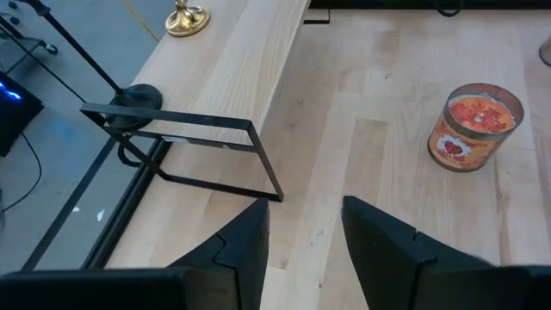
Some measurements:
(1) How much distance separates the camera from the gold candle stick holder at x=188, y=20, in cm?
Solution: around 39 centimetres
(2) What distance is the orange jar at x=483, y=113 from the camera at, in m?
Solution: around 0.33 metres
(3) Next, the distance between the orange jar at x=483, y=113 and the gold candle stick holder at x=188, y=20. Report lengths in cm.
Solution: around 40 centimetres
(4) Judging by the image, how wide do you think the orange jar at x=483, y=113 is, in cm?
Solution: around 7 centimetres
